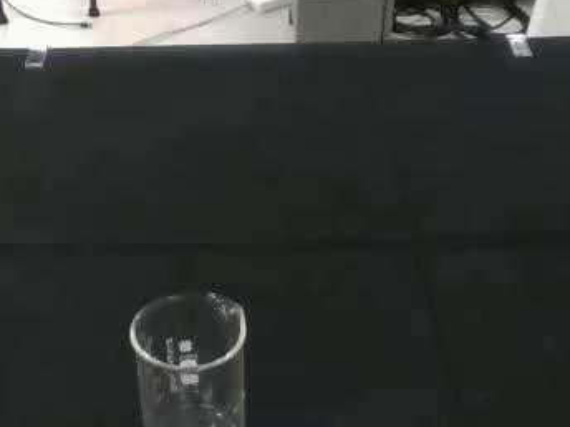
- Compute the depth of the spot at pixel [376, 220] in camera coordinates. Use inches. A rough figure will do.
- 33 inches
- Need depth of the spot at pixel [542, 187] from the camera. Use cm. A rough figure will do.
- 88 centimeters
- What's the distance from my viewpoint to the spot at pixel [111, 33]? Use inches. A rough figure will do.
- 107 inches
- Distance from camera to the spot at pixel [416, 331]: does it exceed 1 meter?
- no
